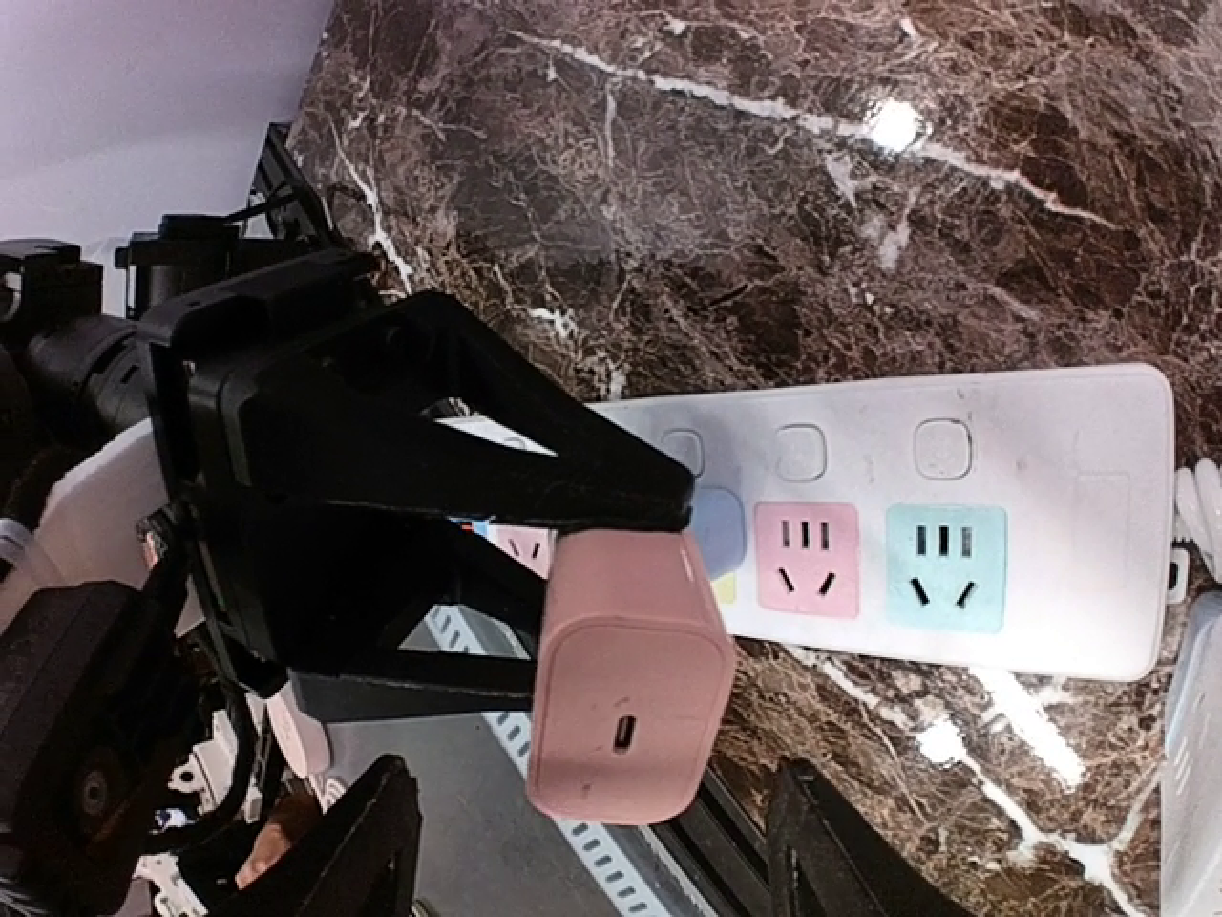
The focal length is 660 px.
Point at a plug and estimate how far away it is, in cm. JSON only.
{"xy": [631, 677], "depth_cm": 8.6}
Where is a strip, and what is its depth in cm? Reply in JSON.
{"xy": [955, 575], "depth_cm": 15.1}
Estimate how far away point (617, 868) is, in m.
0.30
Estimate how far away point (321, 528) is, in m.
0.14
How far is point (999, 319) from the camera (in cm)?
16.0
